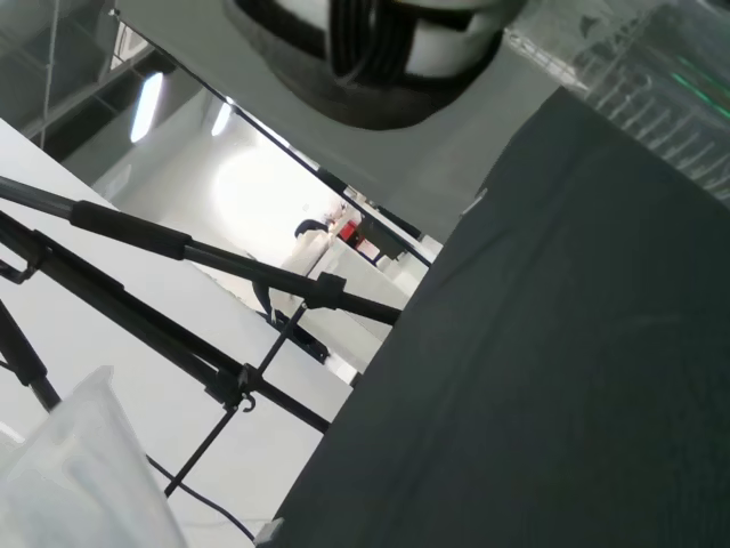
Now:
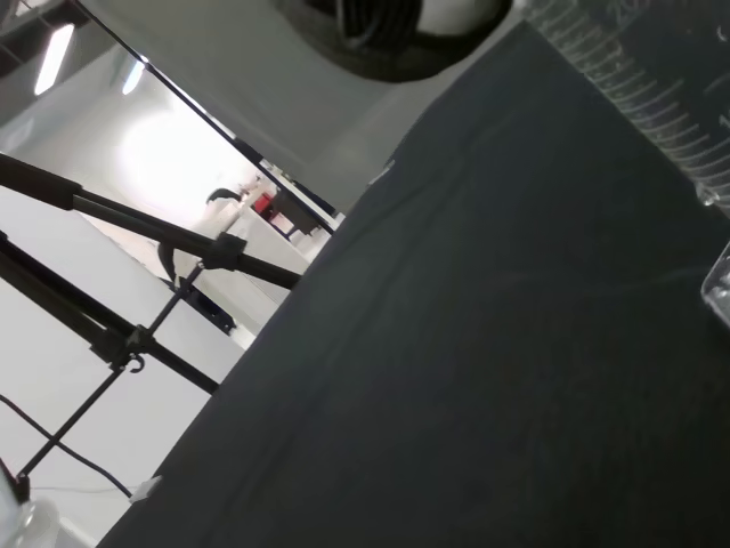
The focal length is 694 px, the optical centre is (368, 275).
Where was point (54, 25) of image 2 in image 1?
[144, 75]
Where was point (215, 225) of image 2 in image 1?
[306, 258]
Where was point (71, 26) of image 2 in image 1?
[160, 75]
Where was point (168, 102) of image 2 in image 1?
[254, 139]
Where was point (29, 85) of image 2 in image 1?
[125, 133]
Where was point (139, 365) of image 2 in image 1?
[250, 405]
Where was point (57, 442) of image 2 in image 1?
[179, 483]
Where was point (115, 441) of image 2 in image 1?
[223, 472]
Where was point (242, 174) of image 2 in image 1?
[327, 204]
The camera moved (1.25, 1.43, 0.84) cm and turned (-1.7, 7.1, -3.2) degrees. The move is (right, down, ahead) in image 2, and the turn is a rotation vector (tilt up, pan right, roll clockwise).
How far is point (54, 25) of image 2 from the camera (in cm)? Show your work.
In image 1: (144, 75)
Lens distortion: small
Without the rotation = (144, 75) rotated by (1.7, -7.1, 3.2) degrees = (55, 27)
Parallax in y = 27 - 25 = 2 px, too small to triangulate
Depth ≈ 684.4 cm
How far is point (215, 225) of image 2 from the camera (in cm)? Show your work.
In image 1: (306, 258)
Lens distortion: small
Without the rotation = (306, 258) rotated by (1.7, -7.1, 3.2) degrees = (219, 231)
Parallax in y = 231 - 225 = 6 px, too small to triangulate
Depth ≈ 270.7 cm
